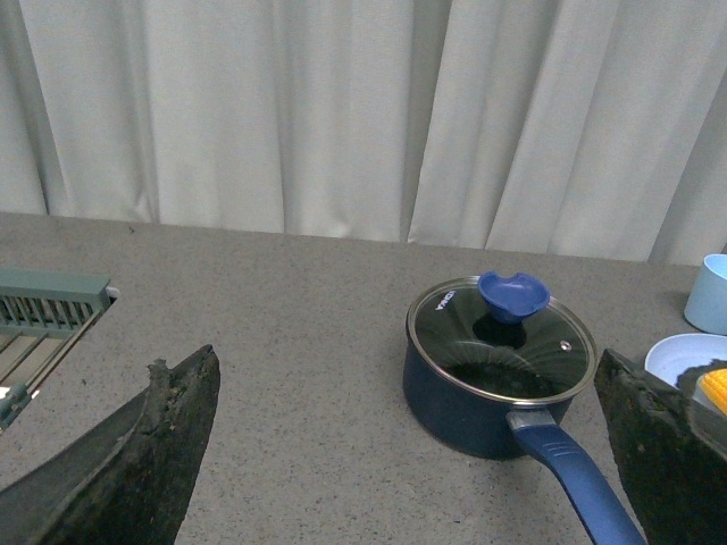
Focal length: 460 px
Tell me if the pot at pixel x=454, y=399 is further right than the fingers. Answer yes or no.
yes
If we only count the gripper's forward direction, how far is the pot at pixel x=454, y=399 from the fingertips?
Roughly 194 millimetres.
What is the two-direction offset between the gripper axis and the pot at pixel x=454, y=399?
Right by 66 millimetres / down by 205 millimetres.
